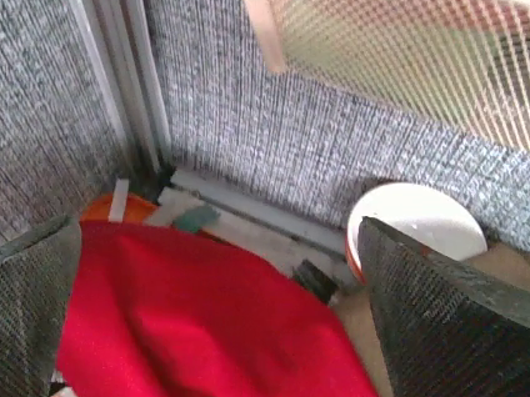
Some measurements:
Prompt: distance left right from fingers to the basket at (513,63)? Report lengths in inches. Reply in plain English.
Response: Approximately 3.1 inches right.

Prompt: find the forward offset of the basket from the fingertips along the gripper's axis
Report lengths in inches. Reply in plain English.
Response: Around 0.6 inches to go.

